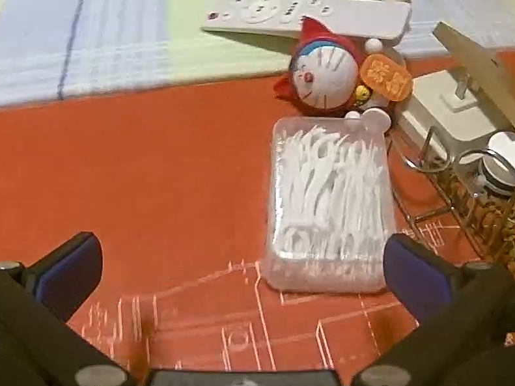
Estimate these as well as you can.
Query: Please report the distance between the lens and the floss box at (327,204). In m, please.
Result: About 0.214m from the camera.
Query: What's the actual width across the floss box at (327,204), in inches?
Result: Close to 2.3in.
